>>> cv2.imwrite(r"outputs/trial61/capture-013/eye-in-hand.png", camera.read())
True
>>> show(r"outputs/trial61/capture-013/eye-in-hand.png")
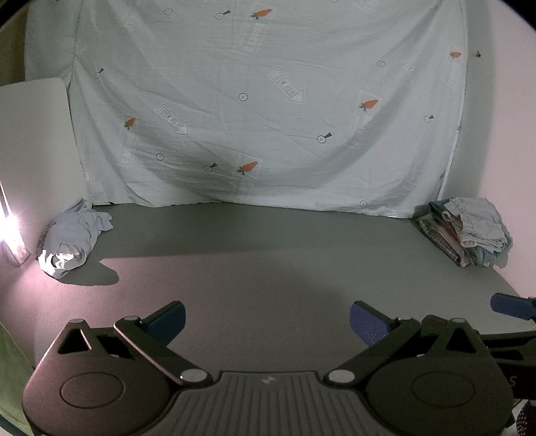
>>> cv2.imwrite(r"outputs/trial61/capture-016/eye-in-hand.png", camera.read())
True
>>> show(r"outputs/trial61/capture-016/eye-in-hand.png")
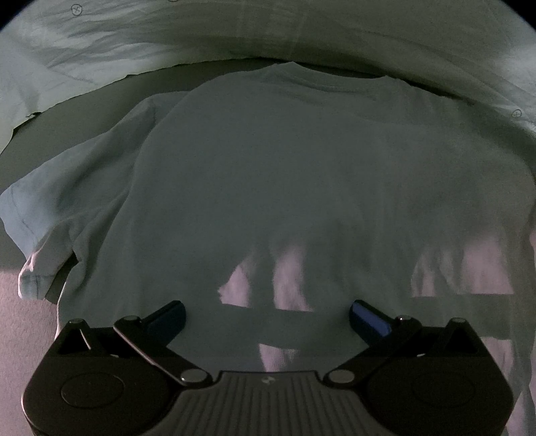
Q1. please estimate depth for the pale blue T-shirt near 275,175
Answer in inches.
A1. The pale blue T-shirt near 275,175 has a depth from the camera of 7.2 in.

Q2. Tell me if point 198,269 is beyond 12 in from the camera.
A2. Nope.

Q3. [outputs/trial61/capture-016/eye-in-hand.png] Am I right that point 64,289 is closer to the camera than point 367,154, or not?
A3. Yep.

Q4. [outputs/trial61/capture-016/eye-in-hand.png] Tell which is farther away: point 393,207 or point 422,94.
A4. Measured from the camera, the farther of point 393,207 and point 422,94 is point 422,94.

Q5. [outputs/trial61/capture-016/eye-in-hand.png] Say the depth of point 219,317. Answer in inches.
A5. Point 219,317 lies at roughly 5.4 in from the camera.

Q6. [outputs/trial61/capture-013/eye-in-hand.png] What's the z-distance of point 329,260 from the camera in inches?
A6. The estimated depth of point 329,260 from the camera is 24.7 in.

